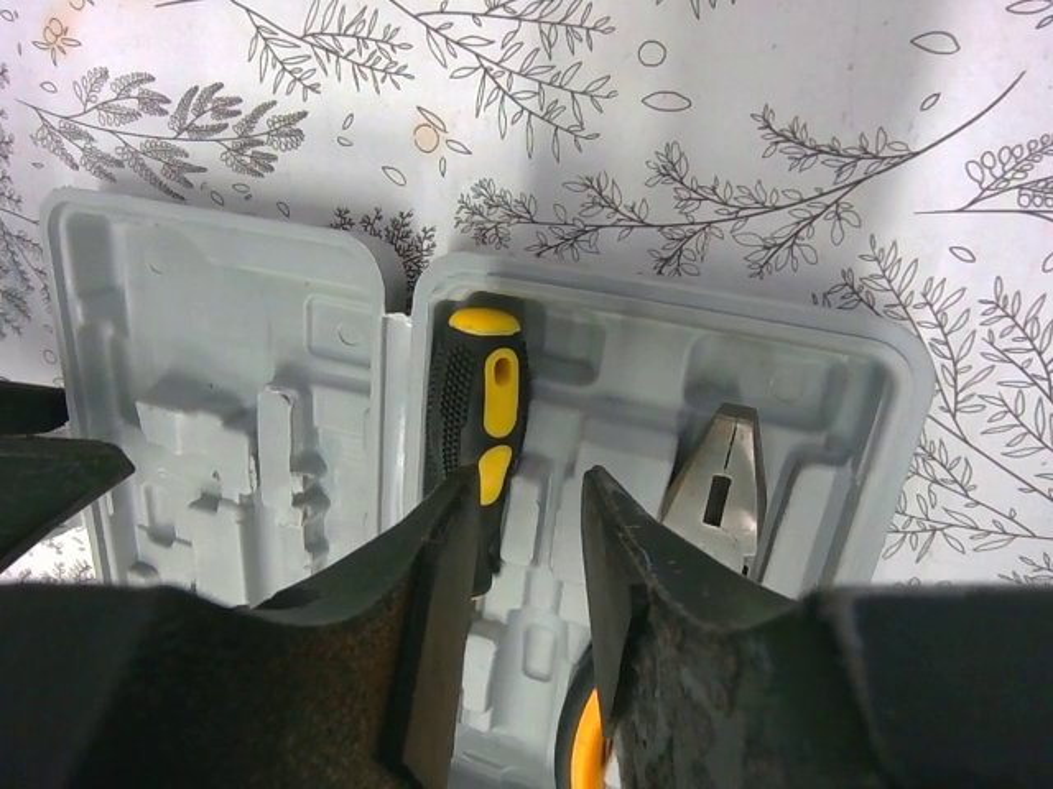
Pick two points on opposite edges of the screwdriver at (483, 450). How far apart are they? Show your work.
Physical size ≈ 2.5 cm
Edges: (426, 446), (520, 453)
Size in pixels = √((520 - 426)² + (453 - 446)²) = 94 px
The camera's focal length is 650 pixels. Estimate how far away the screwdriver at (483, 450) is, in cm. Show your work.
Depth = focal length · physical size / size in pixels = 650 · 2.5 / 94 = 17.3 cm
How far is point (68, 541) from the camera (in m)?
0.280
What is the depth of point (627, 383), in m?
0.175
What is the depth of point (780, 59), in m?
0.142
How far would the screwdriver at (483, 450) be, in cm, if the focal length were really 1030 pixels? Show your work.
Depth = focal length · physical size / size in pixels = 1030 · 2.5 / 94 = 27.4 cm
